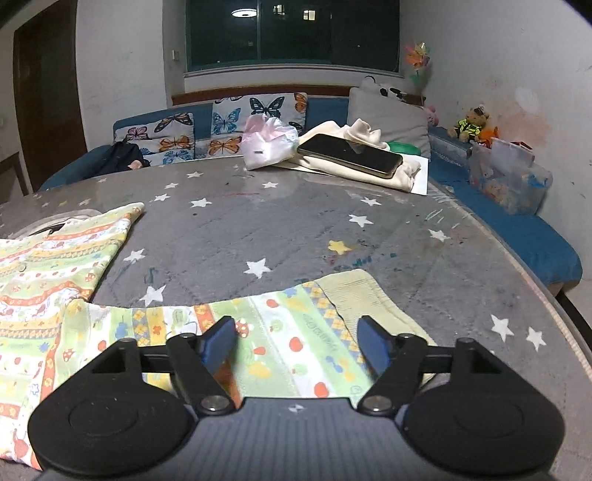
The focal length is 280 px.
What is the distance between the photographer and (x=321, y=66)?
2.005 meters

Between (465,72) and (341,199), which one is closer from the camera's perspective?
(341,199)

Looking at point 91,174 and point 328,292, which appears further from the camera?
point 91,174

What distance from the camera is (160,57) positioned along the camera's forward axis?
54.33 inches

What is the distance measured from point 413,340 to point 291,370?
0.075m

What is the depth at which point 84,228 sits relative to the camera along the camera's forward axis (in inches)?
11.30

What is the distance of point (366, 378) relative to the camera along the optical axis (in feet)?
0.449

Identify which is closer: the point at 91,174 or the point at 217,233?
the point at 217,233

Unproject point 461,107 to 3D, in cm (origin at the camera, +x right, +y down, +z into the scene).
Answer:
(115.2, -103.3, 145.9)

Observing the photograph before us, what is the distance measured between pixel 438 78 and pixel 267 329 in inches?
92.07

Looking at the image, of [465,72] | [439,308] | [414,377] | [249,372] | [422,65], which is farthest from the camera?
[422,65]

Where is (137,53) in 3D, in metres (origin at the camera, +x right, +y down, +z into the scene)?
(-1.129, -1.440, 1.306)

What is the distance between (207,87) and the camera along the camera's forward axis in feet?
6.488

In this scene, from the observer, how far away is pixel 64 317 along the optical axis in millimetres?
150

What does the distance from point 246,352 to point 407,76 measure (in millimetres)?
2742

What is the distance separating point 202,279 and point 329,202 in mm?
179

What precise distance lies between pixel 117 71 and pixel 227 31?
109.5cm

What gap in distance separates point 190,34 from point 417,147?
2228mm

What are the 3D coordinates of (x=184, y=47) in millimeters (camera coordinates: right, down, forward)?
(-1014, -1892, 1809)

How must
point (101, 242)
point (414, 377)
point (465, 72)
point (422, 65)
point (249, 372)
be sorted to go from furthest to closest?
1. point (422, 65)
2. point (465, 72)
3. point (101, 242)
4. point (249, 372)
5. point (414, 377)

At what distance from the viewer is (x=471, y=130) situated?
1330mm

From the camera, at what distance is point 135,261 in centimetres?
23.0

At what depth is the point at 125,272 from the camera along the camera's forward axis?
0.704 feet
